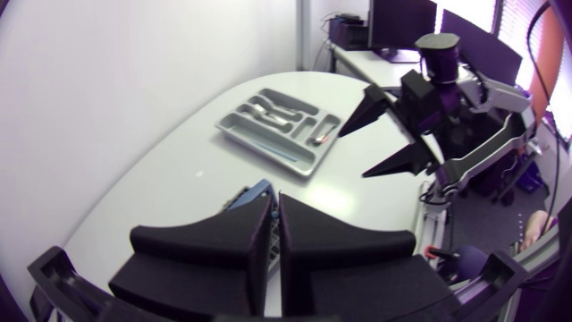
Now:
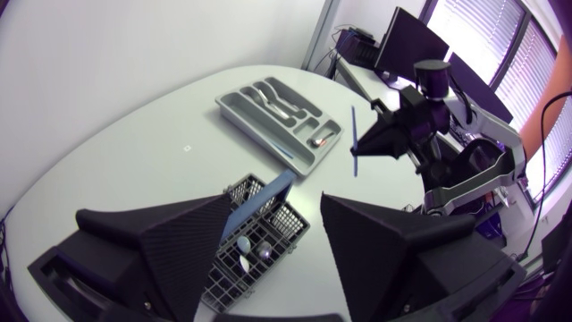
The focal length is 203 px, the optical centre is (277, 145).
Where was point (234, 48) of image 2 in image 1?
[226, 70]
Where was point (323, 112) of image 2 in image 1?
[319, 109]
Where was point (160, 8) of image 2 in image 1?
[143, 58]
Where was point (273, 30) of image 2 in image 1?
[259, 42]
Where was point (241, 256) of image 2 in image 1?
hidden
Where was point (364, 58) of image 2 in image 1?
[358, 41]
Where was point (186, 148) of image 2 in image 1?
[197, 174]
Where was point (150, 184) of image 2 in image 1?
[171, 212]
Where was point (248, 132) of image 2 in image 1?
[250, 147]
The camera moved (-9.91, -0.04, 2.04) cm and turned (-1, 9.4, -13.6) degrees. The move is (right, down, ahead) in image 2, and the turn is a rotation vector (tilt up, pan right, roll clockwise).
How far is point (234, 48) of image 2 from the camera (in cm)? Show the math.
In image 1: (226, 70)
Lens distortion: too large to triangulate
Estimated depth ≈ 81.4 cm
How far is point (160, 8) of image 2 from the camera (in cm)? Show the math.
In image 1: (143, 58)
Lens distortion: too large to triangulate
Estimated depth ≈ 41.9 cm
